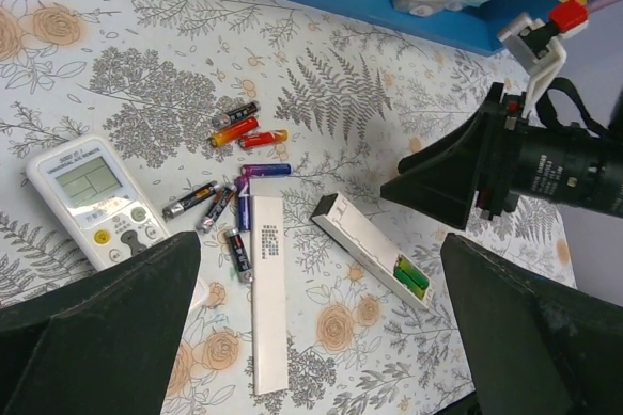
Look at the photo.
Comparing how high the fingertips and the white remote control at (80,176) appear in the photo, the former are lower.
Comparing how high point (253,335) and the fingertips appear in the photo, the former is lower.
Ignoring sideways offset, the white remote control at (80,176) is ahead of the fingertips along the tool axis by 84 millimetres.
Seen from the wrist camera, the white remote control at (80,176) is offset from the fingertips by 145 millimetres left.
